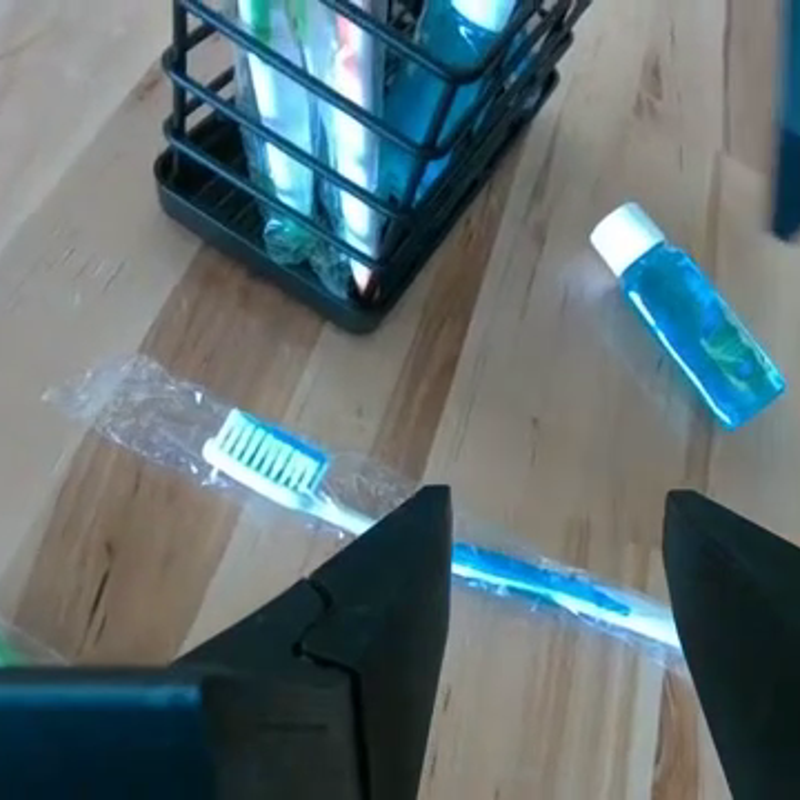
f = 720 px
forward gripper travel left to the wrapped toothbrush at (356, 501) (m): 0.086
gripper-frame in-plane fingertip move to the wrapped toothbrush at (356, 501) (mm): left 49, then down 40
